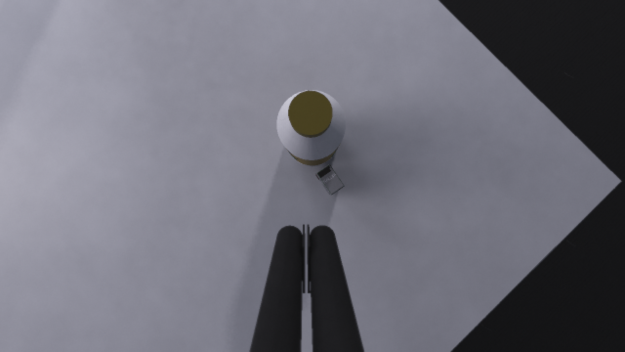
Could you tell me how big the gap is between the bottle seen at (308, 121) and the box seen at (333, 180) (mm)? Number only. 6
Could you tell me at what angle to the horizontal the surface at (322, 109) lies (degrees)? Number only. 0
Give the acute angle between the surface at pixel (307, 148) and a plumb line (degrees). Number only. 27
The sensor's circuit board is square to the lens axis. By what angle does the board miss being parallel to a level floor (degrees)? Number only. 2
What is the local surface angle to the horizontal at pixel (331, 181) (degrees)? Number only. 1
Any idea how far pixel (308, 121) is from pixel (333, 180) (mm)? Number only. 86
